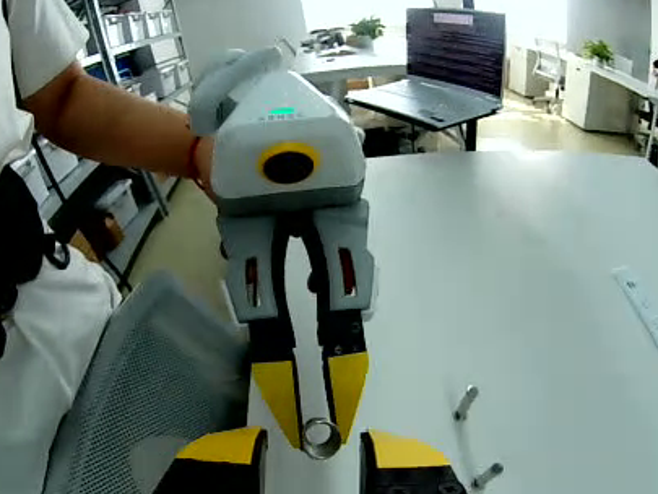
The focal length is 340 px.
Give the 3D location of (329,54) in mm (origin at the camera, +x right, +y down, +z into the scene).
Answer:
(23, -1509, 2389)

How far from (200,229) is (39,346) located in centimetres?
182.9

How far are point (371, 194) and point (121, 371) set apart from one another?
0.517m

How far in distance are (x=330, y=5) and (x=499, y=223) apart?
3802mm

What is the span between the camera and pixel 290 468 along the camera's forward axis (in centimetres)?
28.1

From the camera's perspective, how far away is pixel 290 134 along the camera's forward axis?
0.132 m

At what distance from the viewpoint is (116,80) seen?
1523mm

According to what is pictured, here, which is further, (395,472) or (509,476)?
(509,476)

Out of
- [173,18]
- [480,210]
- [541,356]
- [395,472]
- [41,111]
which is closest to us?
[395,472]

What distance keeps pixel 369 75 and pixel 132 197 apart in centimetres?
157.8

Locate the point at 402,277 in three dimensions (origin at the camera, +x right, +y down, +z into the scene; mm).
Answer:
(102, 41, 469)

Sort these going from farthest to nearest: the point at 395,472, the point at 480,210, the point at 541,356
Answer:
the point at 480,210 → the point at 541,356 → the point at 395,472

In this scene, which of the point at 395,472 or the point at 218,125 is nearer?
the point at 395,472

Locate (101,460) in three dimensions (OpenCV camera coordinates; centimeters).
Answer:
(-18.7, 17.6, 19.7)

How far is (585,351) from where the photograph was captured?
0.329 metres

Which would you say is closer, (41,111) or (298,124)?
(298,124)

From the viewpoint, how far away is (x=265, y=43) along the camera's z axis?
3396 millimetres

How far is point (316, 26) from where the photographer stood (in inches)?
132.32

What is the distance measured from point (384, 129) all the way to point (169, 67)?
1.915 meters

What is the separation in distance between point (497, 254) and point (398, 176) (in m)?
0.283

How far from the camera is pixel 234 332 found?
0.400 metres

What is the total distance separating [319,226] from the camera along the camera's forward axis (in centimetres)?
18.2

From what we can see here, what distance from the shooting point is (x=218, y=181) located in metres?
0.151
